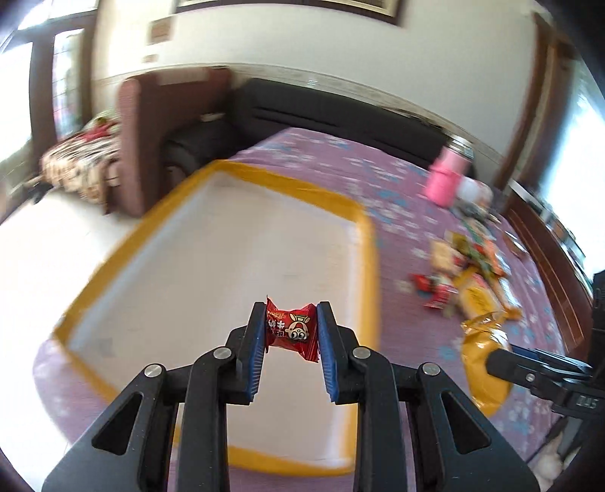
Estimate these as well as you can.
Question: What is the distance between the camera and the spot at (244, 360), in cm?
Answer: approx. 7.5 centimeters

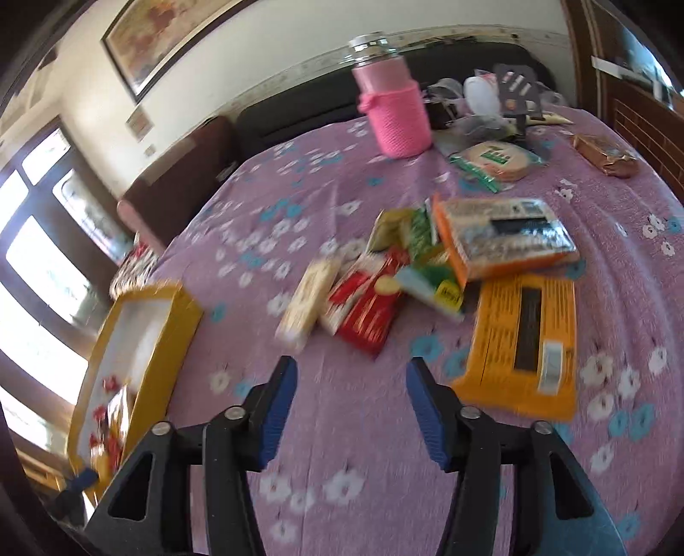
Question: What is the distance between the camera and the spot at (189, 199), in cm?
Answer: approx. 122.6 centimeters

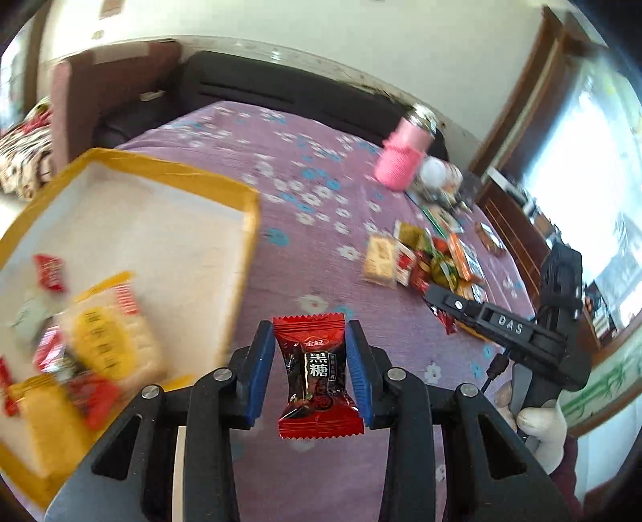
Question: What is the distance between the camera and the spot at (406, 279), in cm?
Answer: approx. 28.0 centimeters

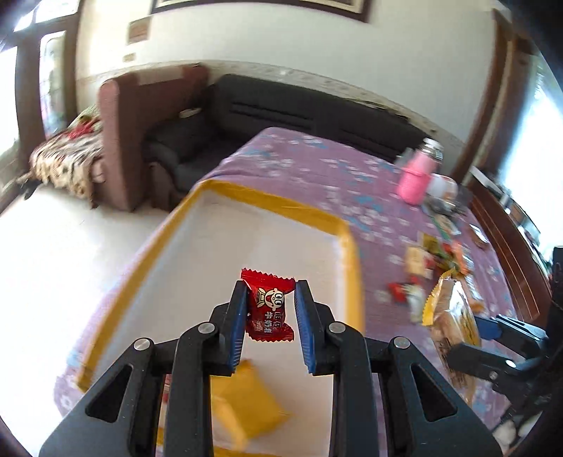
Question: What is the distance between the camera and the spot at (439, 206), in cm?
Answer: approx. 48.4 centimeters

